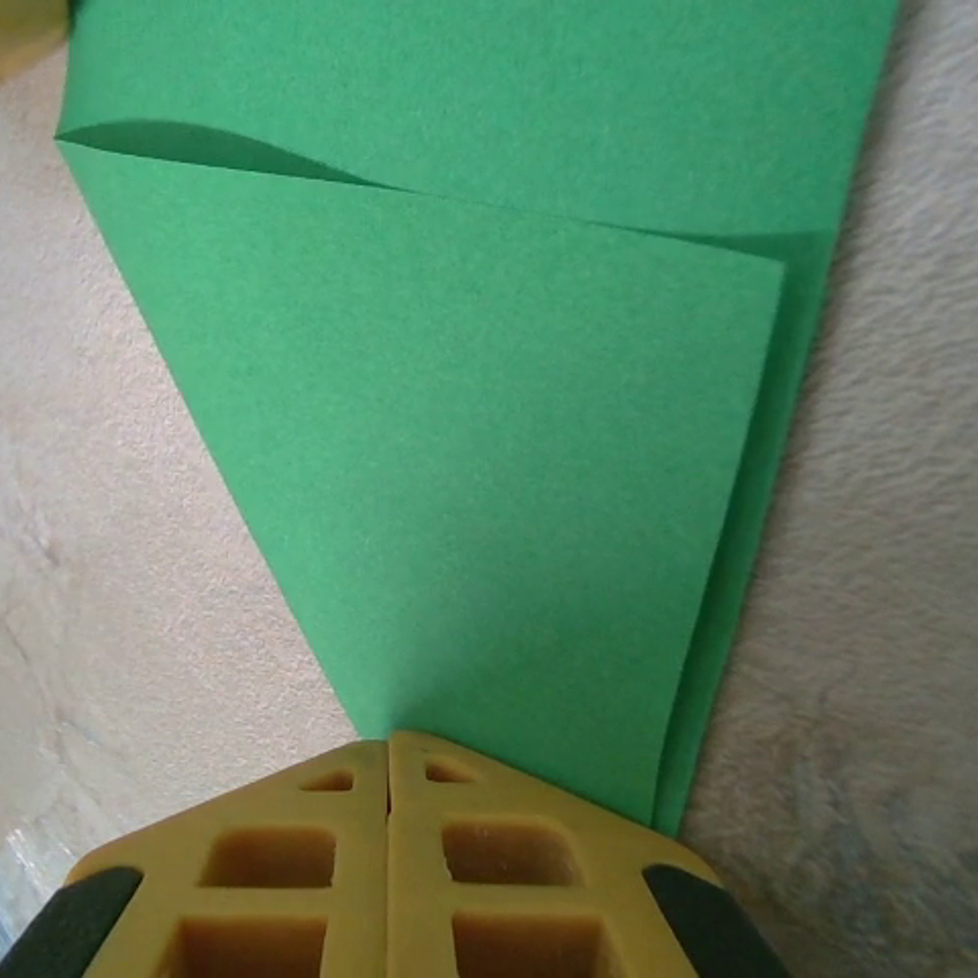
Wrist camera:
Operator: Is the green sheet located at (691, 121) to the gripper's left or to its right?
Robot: Right for the green sheet located at (691, 121).
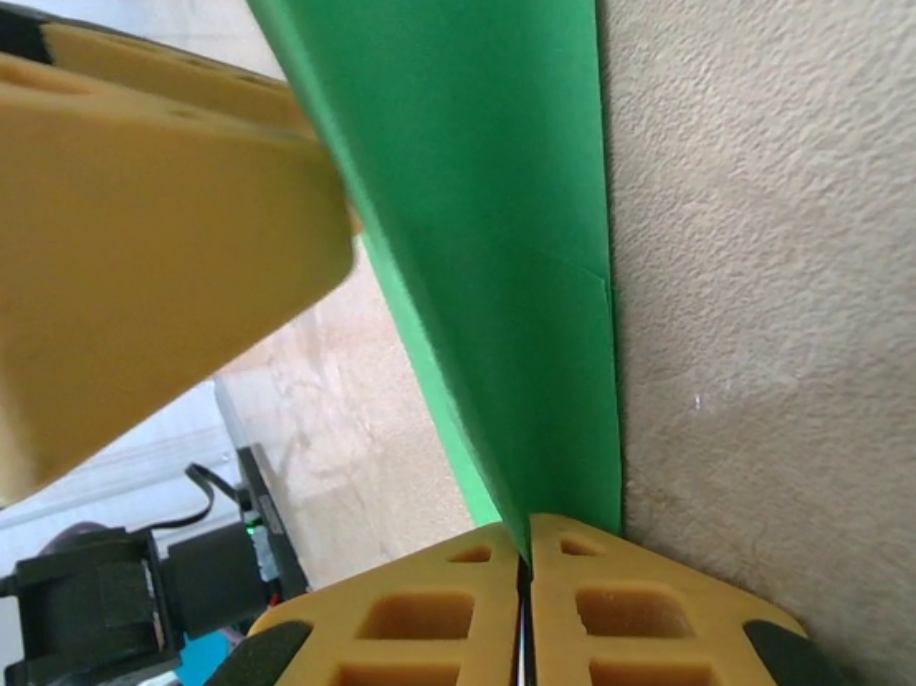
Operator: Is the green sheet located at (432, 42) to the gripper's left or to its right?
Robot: Left for the green sheet located at (432, 42).
